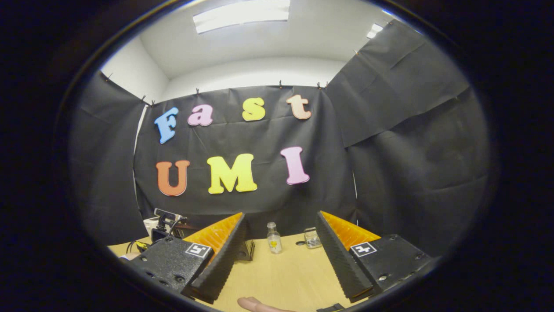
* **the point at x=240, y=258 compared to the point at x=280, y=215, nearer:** the point at x=240, y=258
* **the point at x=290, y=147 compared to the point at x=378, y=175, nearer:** the point at x=378, y=175
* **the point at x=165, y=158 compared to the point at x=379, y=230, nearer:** the point at x=379, y=230
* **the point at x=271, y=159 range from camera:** 101.0 centimeters
